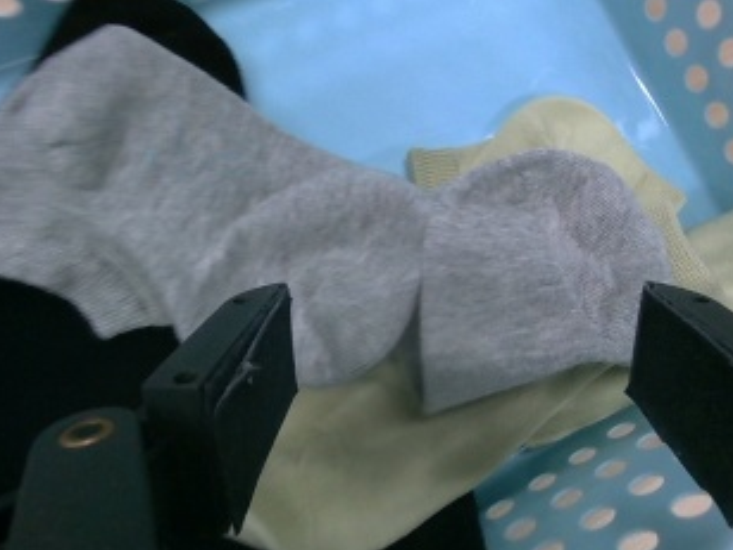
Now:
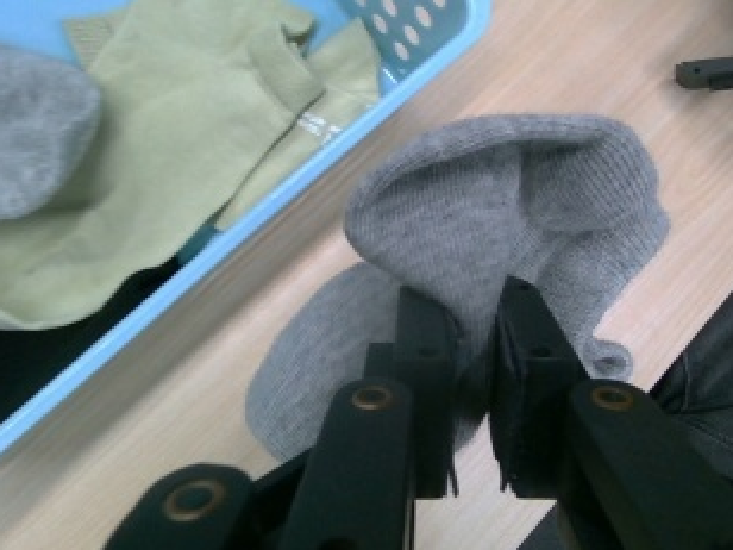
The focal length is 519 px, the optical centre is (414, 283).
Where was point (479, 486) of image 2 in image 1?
out of view
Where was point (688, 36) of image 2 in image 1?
out of view
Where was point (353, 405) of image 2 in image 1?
on the gripper
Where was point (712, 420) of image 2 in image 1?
out of view
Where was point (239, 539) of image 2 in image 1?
on the gripper
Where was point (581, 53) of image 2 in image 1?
out of view
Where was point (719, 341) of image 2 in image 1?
out of view
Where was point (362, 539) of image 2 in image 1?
on the gripper
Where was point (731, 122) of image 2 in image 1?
out of view
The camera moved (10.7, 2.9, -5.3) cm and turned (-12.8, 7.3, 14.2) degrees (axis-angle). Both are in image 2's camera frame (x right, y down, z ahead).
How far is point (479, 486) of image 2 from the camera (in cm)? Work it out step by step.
Match in image 1: out of view, so can't triangulate
Depth: about 28.1 cm
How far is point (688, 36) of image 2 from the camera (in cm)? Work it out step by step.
Match in image 1: out of view, so can't triangulate
Depth: about 30.9 cm
